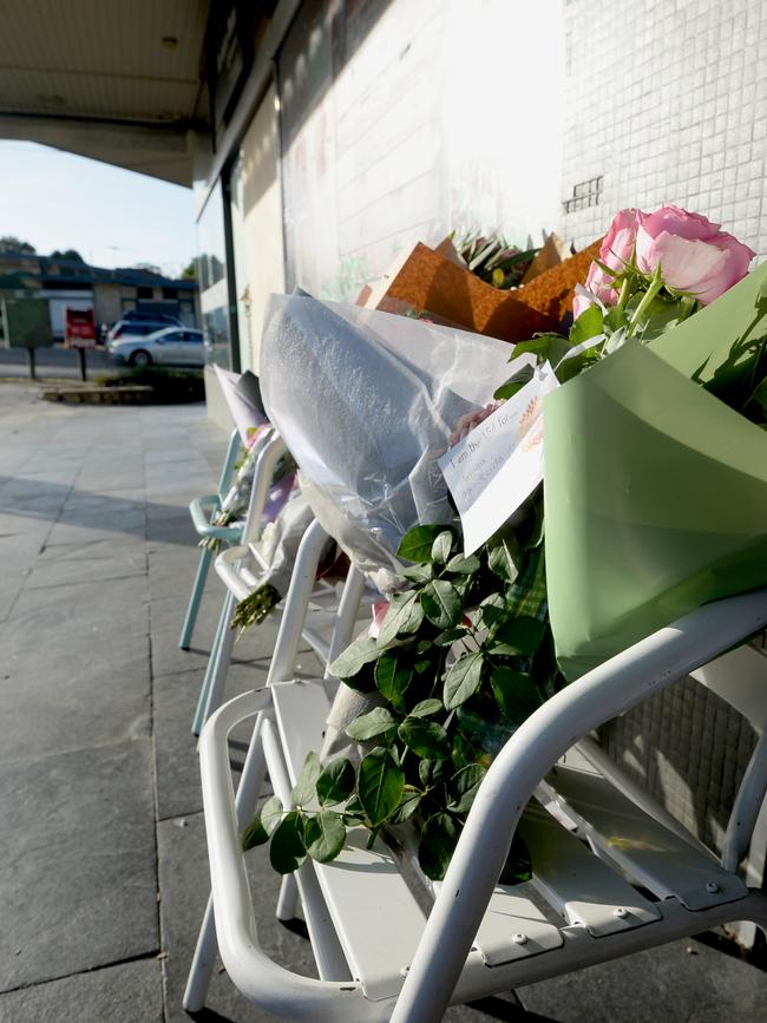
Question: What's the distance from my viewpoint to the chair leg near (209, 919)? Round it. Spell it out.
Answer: one hundred thirty-three centimetres

